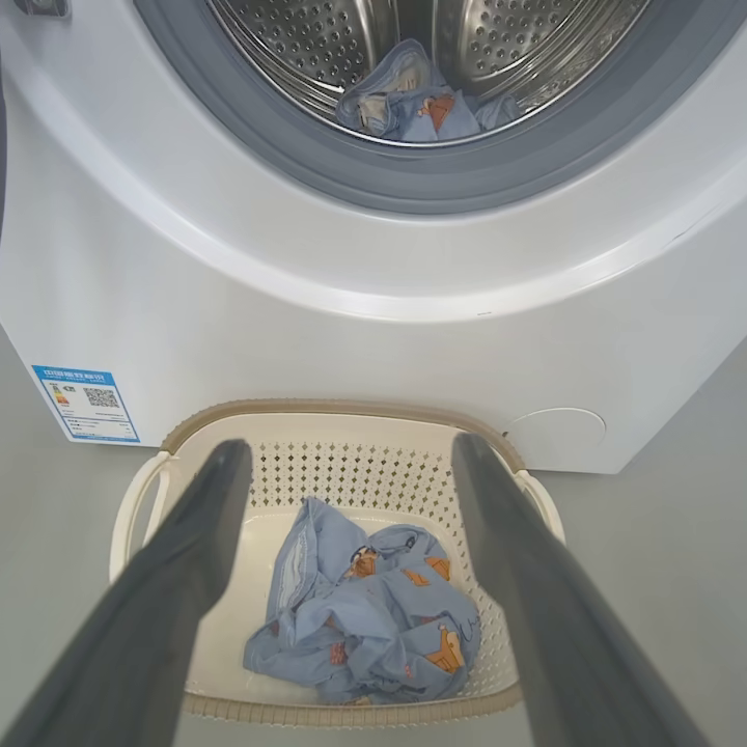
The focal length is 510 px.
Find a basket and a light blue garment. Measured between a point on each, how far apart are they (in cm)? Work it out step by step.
Basket: at (344, 452), depth ~ 45.7 cm
Light blue garment: at (386, 646), depth ~ 34.4 cm
Difference across the image ~ 11.6 cm
Depth difference = 45.7 - 34.4 = 11.3 cm
Straight-line distance = sqrt(difference across the image**2 + depth difference**2) = sqrt(11.6**2 + 11.3**2) = 16.2 cm
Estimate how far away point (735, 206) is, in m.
0.309
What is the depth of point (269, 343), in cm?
39.1
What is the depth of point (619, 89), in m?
0.288
